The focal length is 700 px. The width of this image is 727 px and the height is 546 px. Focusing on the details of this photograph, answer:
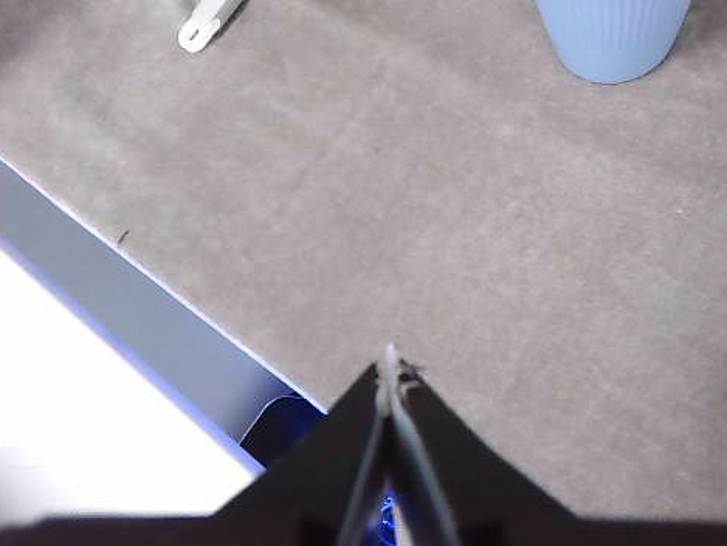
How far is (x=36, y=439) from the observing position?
1.229 feet

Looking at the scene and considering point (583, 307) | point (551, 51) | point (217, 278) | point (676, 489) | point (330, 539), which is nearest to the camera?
point (330, 539)

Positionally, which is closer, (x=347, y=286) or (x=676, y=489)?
(x=676, y=489)

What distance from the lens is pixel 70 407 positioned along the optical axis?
373 millimetres

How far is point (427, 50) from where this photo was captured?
0.361m

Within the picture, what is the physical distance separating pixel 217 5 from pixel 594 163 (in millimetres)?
234

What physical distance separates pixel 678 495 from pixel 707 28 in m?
0.209

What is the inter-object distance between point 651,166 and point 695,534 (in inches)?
11.06

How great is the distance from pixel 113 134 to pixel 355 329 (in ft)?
0.634

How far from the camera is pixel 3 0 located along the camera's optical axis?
46.9cm

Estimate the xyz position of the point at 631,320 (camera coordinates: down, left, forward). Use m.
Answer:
(0.020, -0.115, 0.297)

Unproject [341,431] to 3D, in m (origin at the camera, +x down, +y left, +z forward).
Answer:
(0.023, 0.003, 0.102)

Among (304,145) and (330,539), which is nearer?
(330,539)

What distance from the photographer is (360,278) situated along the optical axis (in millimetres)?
341

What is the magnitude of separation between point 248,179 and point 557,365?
186mm

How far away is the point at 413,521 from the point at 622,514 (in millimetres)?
212

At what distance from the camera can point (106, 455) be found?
0.360 meters

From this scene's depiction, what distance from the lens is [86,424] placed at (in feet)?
1.207

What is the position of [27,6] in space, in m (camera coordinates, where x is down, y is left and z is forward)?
(-0.174, 0.219, 0.460)

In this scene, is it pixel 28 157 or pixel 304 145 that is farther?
pixel 28 157

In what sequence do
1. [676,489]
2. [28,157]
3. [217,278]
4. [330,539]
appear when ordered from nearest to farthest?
[330,539], [676,489], [217,278], [28,157]

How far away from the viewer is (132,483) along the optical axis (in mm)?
352

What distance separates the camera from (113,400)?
1.202 ft
